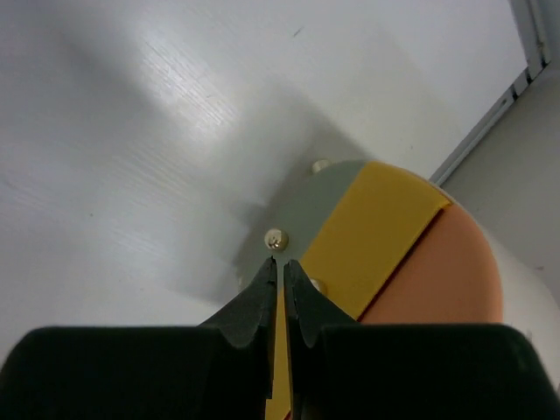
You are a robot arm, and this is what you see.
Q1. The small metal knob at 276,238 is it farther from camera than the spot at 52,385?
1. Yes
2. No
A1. 1. Yes

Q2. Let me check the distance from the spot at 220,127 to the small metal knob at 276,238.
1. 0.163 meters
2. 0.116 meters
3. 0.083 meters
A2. 2. 0.116 meters

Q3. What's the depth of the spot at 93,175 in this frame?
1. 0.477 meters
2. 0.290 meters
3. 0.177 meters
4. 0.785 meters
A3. 2. 0.290 meters

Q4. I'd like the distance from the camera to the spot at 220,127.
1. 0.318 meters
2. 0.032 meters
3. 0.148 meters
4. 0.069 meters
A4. 1. 0.318 meters

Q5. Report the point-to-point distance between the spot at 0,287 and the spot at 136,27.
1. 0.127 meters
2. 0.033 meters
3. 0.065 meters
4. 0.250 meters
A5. 4. 0.250 meters

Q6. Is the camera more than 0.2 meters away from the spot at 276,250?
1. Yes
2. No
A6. 1. Yes

